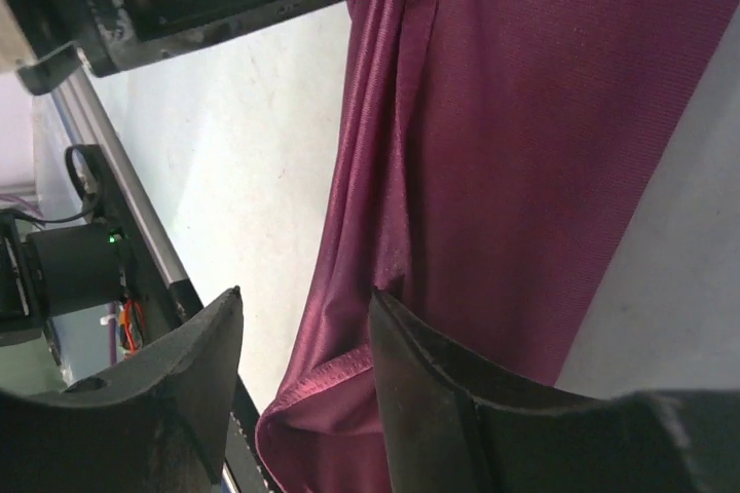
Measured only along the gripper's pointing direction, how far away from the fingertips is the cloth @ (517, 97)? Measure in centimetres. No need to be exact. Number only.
1
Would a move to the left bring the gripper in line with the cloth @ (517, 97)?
no
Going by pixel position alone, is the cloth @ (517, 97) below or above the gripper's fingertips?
above
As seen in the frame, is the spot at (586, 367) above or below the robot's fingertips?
below
